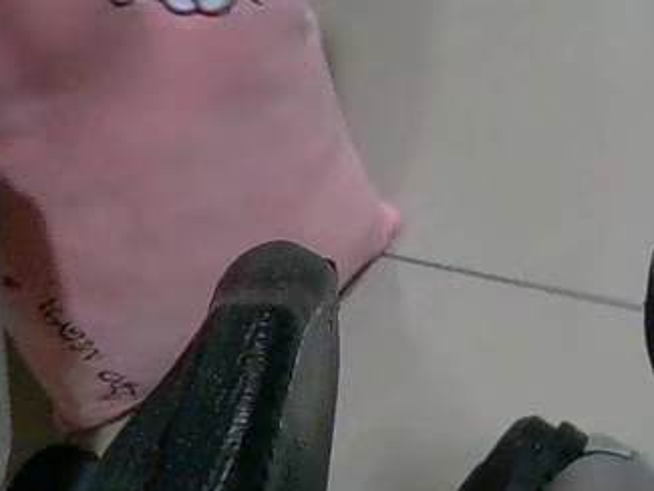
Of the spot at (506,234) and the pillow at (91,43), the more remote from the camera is the spot at (506,234).
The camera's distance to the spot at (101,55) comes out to thirty-six centimetres.
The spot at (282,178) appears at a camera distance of forty-four centimetres.
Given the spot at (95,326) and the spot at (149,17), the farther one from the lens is the spot at (95,326).
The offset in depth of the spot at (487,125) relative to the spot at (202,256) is eighteen centimetres.
